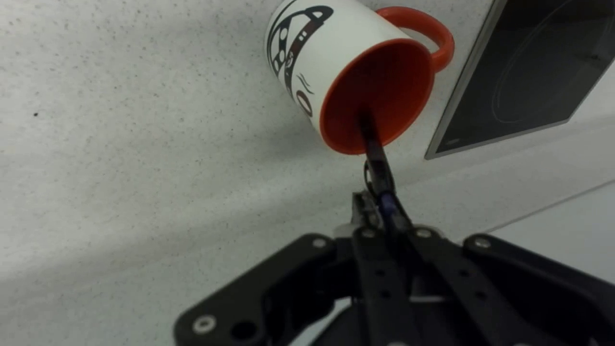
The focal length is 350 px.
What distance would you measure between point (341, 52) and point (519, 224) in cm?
43.2

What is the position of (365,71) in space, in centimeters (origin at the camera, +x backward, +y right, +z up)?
(-25.5, 4.1, 7.5)

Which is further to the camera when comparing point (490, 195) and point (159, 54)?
point (490, 195)

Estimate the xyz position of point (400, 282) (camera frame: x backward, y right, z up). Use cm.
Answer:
(-9.4, 2.4, -2.9)

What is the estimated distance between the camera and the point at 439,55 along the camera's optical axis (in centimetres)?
23.1

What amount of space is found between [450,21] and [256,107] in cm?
19.9

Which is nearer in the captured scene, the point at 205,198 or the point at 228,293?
the point at 228,293

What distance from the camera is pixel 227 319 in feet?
0.285

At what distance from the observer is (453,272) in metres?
0.097

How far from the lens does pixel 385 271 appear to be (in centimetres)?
9.9

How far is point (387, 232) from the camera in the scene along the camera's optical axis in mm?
142

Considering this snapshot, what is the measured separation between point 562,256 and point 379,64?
0.403 metres

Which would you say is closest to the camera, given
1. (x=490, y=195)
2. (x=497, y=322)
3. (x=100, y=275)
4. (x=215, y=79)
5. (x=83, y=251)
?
(x=497, y=322)

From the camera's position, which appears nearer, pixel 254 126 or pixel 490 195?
pixel 254 126

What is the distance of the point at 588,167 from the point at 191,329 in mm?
729

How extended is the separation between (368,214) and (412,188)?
1.251ft

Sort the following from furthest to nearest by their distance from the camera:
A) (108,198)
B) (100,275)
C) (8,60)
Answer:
(100,275)
(108,198)
(8,60)

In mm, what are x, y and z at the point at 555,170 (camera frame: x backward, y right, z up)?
(-588, 410, 6)

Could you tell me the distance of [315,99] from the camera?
207 millimetres

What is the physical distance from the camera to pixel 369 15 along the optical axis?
0.219 meters

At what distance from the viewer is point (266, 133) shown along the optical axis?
1.067ft

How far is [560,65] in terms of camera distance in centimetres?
45.7
